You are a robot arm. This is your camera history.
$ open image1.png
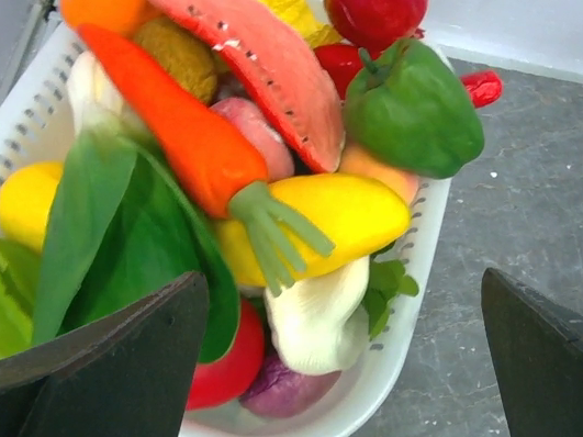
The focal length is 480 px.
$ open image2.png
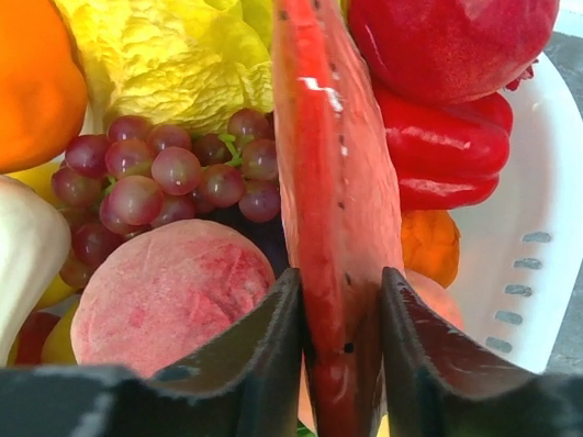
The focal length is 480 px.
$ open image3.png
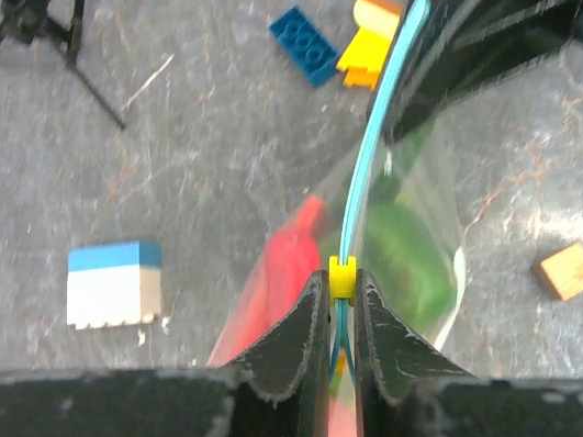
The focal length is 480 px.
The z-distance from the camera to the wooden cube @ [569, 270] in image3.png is 298 millimetres.
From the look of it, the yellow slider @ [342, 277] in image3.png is 131 millimetres from the camera.
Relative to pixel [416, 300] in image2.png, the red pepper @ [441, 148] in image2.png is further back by 75 millimetres.
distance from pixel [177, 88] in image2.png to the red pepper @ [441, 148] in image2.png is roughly 106 millimetres
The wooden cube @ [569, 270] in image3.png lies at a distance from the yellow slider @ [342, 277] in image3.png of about 240 millimetres.
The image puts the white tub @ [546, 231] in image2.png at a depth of 181 millimetres.
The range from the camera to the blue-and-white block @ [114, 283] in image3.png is 392 millimetres.
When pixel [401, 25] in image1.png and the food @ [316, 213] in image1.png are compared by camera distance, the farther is pixel [401, 25] in image1.png.
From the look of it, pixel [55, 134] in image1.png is 345 millimetres from the camera.
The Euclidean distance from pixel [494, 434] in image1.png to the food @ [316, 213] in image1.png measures 303 millimetres.
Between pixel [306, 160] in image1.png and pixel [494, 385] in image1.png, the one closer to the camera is pixel [306, 160] in image1.png.
